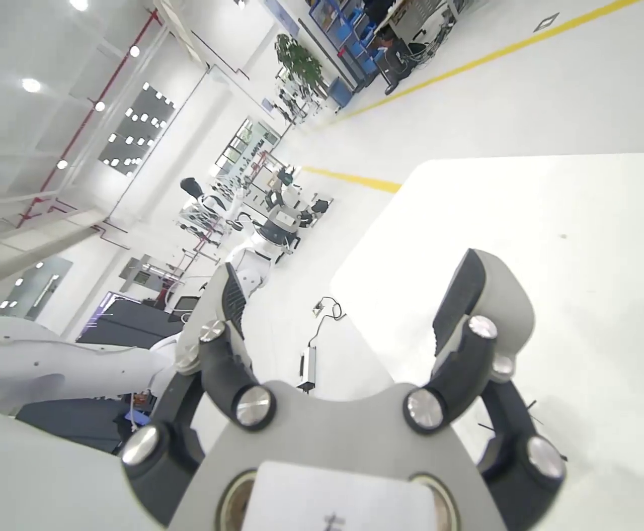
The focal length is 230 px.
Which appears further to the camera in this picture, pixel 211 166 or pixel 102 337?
pixel 211 166

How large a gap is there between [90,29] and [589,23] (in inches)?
295.19

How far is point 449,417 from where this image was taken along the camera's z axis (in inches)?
2.32

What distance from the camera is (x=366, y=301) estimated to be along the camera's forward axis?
2.168 ft

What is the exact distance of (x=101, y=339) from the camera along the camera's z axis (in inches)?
127.84

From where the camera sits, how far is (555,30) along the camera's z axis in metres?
1.637

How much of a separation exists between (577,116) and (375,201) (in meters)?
1.423

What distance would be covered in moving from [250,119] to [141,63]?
2485mm

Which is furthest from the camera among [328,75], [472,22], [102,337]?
[328,75]

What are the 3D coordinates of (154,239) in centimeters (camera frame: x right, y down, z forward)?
(-536.8, -26.6, 642.7)

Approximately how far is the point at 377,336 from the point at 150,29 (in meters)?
8.377

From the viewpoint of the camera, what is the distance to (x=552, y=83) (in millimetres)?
1438

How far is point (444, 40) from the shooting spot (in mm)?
3018

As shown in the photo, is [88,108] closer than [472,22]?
No

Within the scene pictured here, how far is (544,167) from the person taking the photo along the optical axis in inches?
18.89

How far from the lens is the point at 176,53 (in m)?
5.531

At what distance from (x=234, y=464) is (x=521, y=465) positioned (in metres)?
0.072

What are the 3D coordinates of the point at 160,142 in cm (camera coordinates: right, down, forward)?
(-481.7, -281.3, 595.1)

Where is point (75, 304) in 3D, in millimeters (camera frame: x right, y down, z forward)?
(-7031, 1498, 5912)

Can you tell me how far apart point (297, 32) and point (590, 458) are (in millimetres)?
5945

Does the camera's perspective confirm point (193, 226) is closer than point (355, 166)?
No

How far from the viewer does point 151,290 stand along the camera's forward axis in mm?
6125

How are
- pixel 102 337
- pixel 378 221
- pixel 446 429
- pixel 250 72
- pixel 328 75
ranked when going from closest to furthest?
pixel 446 429 → pixel 378 221 → pixel 102 337 → pixel 328 75 → pixel 250 72
